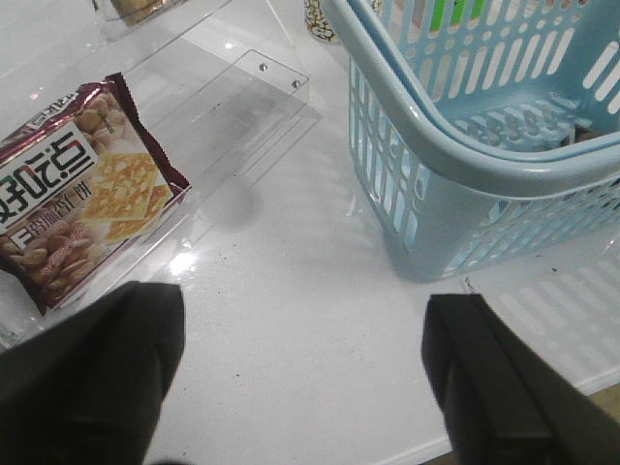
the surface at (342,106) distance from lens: 51.3 cm
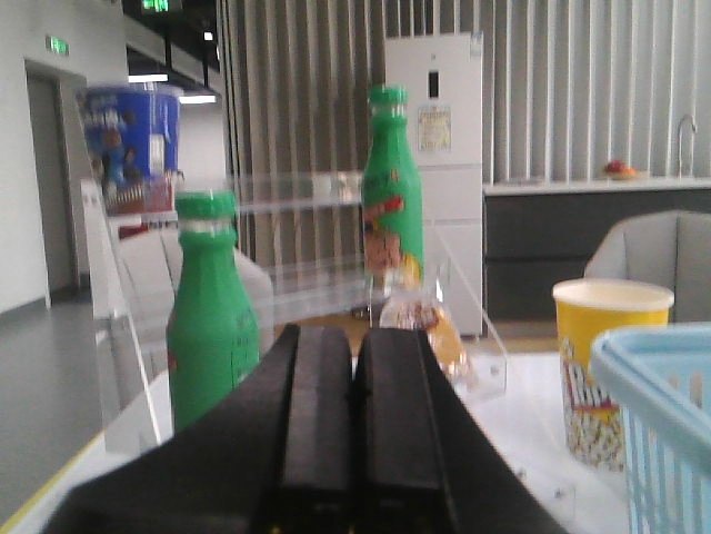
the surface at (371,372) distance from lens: 9.5 cm
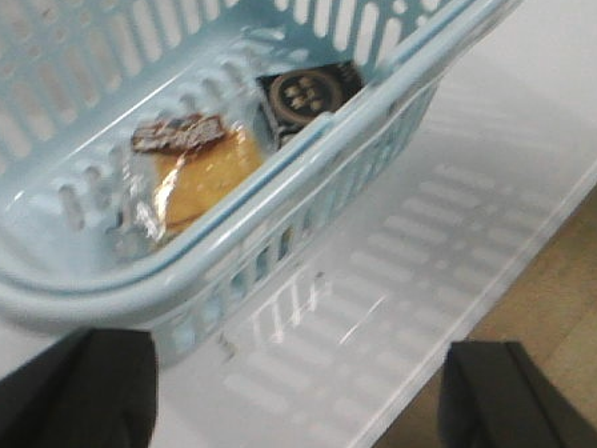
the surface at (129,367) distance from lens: 10.3 cm
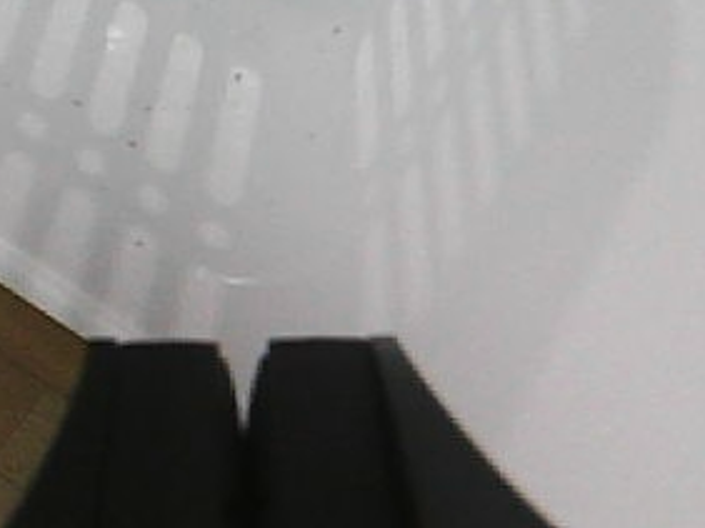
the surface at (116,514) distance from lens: 9.0 cm
